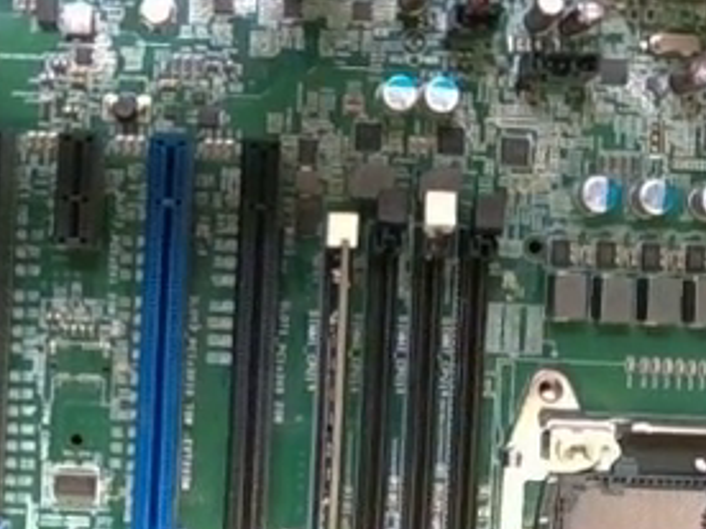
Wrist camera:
Measure pixel (126, 215) to pixel (62, 458), straight line.
[a] 58 millimeters [b] 27 millimeters
a
Report the point-to-point distance between pixel (484, 267) and pixel (16, 279).
[a] 106 millimeters [b] 61 millimeters [c] 186 millimeters
a
Taking 300 millimeters as the threshold, is pixel (126, 215) beyond it from the camera?
[a] Yes [b] No
b
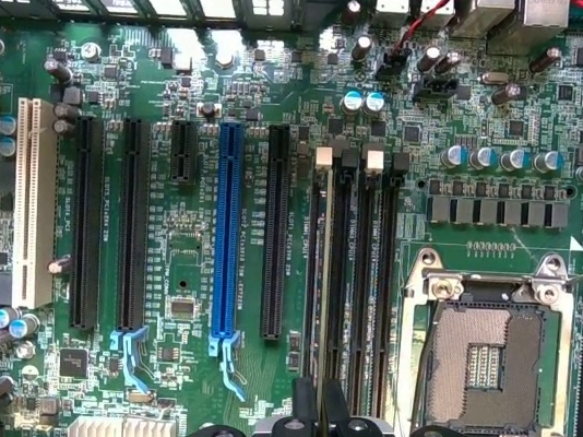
Measure pixel (338, 2) to pixel (480, 366), straight line.
[a] 84 millimeters [b] 171 millimeters
b
Report the point-to-point distance between pixel (401, 57) and the empty CPU socket located at (486, 363).
[a] 199 millimeters [b] 137 millimeters
b
Taking 100 millimeters as the threshold, is pixel (401, 57) beyond it from the camera?
[a] Yes [b] No
a
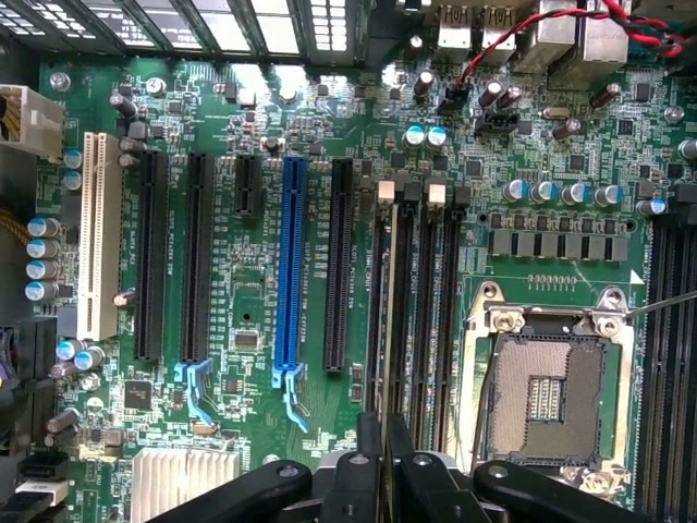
Measure the CPU socket located at (545, 393) to pixel (609, 174), straight line.
[a] 24 millimeters [b] 102 millimeters [c] 12 millimeters [d] 49 millimeters
b
Report the point-to-point distance between pixel (417, 97) and the ram located at (383, 327).
[a] 103 millimeters [b] 149 millimeters
a
Taking 100 millimeters as the threshold, is the ram located at (383, 327) beyond it from the camera?
[a] Yes [b] No
a
